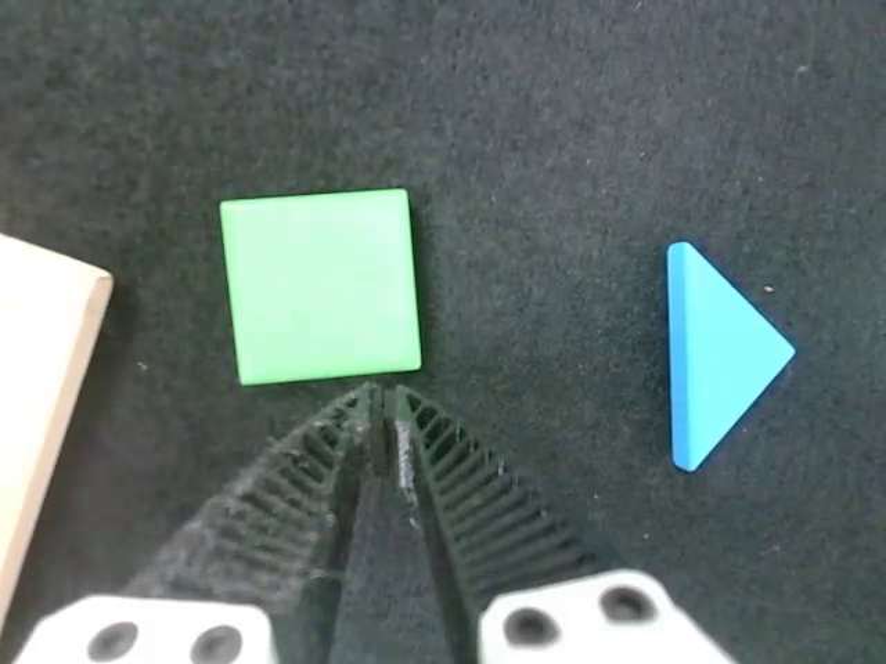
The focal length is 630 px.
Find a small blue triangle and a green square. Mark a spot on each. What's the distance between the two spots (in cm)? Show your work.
Small blue triangle: pixel (712, 354), depth ≈ 13.1 cm
Green square: pixel (320, 284), depth ≈ 12.3 cm
Gap across the image ≈ 8.1 cm
Depth gap = 13.1 - 12.3 = 0.8 cm
Total distance = sqrt(gap across the image^2 + depth gap^2) = sqrt(8.1^2 + 0.8^2) = 8.1 cm
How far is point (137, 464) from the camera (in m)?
0.132
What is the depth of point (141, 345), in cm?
13.0
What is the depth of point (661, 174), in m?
0.135
